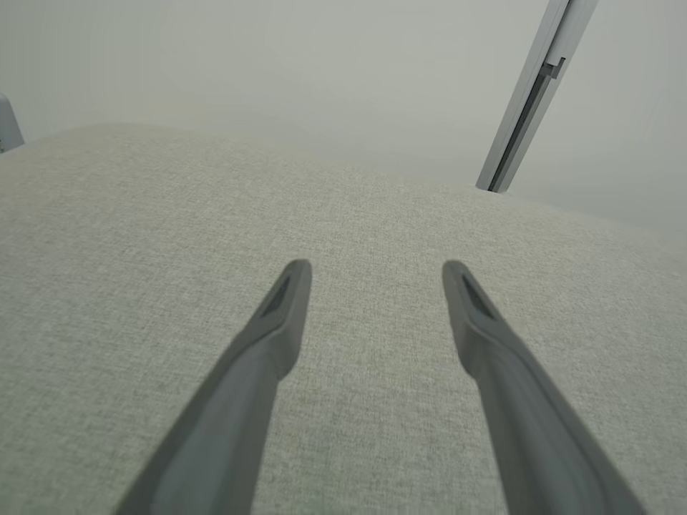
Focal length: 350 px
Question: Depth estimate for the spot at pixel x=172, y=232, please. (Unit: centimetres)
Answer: 26 cm

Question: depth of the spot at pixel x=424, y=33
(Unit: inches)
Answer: 21 in

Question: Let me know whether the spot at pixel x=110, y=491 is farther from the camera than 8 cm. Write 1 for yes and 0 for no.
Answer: 1

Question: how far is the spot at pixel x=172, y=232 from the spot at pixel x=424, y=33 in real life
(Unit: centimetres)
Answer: 52 cm

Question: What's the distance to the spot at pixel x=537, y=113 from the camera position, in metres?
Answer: 0.60 m

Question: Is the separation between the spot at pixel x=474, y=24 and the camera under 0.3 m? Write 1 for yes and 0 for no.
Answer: 0

